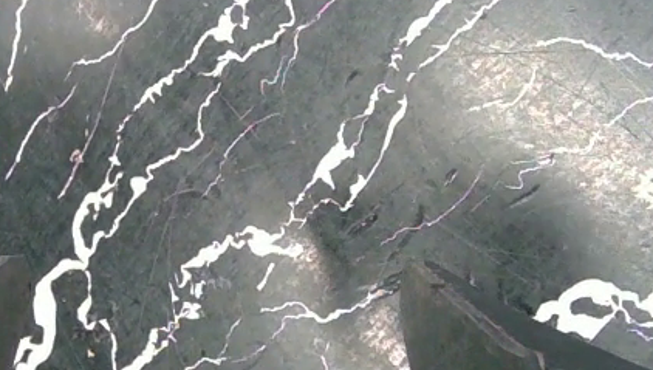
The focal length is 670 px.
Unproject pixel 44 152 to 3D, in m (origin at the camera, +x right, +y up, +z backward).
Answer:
(-0.120, 0.014, -0.273)

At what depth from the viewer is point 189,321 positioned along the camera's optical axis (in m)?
0.254

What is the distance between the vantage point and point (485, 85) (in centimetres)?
22.5

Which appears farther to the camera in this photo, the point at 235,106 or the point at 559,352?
the point at 235,106

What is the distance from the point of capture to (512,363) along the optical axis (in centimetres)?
9.2

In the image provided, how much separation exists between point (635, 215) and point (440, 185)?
0.189 feet

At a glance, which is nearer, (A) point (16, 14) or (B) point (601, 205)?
(B) point (601, 205)

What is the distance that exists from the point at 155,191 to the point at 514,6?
144 millimetres

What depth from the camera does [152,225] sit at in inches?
10.18

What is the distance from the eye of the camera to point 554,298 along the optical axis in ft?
0.718

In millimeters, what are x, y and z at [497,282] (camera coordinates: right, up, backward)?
(54, -31, -223)

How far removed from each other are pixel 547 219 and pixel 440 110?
1.89 inches

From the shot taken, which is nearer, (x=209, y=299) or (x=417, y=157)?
(x=417, y=157)

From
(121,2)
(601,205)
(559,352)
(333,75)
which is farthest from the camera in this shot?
(121,2)

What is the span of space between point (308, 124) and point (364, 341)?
7.8 cm

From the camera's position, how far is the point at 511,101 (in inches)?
8.76

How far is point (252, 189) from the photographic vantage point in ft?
0.811

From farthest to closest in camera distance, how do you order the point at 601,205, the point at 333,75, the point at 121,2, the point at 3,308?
the point at 121,2 > the point at 333,75 > the point at 601,205 > the point at 3,308

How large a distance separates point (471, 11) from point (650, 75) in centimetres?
5.6

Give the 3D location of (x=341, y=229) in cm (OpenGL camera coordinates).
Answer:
(0.4, -1.6, -23.8)

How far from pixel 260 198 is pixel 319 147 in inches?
1.14

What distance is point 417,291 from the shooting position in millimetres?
139

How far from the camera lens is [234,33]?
0.249 metres
